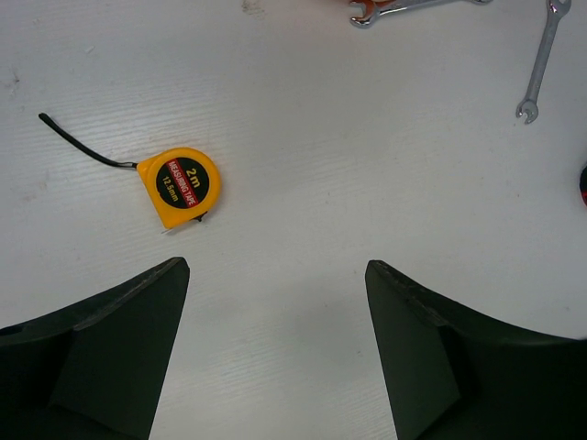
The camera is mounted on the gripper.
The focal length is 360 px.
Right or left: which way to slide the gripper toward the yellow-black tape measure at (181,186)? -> Should be left.
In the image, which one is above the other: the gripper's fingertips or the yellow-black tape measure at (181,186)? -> The yellow-black tape measure at (181,186) appears above the gripper's fingertips in the image.
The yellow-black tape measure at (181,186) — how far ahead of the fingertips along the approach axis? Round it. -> 0.12 meters forward.
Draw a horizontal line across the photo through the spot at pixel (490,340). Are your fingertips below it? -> No.
